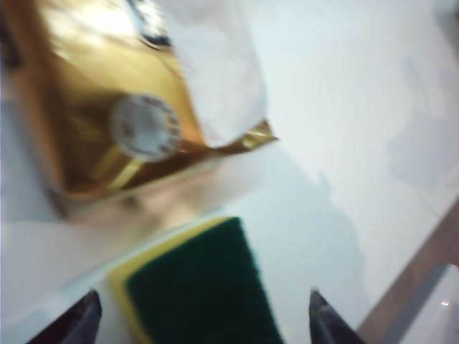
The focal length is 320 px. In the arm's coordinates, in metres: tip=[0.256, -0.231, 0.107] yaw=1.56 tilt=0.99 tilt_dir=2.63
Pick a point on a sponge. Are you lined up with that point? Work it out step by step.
Sponge: at (191, 290)
Going straight down, the gripper lands at: (137, 294)
Error right in the picture ≈ 0.026 m
Error up in the picture ≈ 0.001 m
Picture right, in the arm's axes = (cos(yaw), sin(yaw)) = (cos(1.56), sin(1.56)) = (0.011, 1.000)
Picture up, in the arm's axes = (-sin(yaw), cos(yaw)) = (-1.000, 0.011)
Move = error right × picture right + error up × picture up = 0.026 × (0.011, 1.000) + 0.001 × (-1.000, 0.011) = (-0.001, 0.026) m
Target = tip + move = (0.256, -0.231) + (-0.001, 0.026) = (0.255, -0.205) m
Distance to move = √((-0.001)² + 0.026²) = 0.026 m
Lined up (within 0.02 m)? 0.026 ≥ 0.02, so no
